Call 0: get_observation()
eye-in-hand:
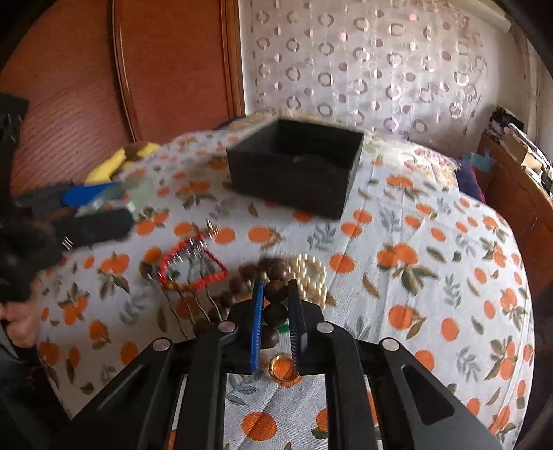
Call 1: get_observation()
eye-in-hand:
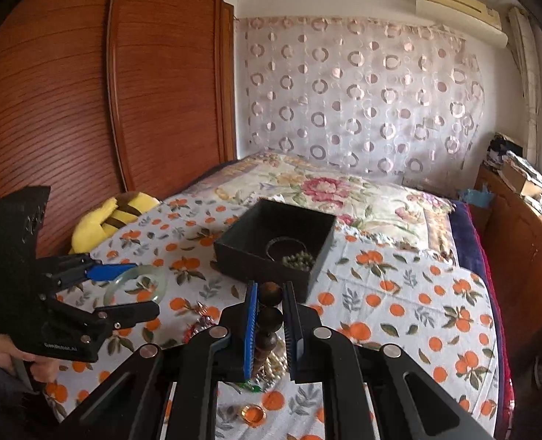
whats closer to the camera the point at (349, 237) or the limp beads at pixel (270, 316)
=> the limp beads at pixel (270, 316)
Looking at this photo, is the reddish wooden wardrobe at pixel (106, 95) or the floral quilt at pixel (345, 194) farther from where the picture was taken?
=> the floral quilt
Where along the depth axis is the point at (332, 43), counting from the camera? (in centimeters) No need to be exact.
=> approximately 150 cm
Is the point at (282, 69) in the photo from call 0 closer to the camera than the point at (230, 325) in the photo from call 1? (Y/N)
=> N
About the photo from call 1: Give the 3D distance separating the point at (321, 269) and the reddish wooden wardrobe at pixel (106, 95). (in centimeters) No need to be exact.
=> approximately 100 cm
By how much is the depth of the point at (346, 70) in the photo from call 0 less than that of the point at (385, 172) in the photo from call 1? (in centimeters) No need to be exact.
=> 46 cm
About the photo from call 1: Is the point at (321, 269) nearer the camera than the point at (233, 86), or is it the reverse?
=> the point at (321, 269)
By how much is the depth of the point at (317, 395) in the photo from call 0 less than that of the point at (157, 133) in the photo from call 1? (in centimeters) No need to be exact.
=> 82 cm
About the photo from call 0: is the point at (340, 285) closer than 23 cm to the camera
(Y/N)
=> Y
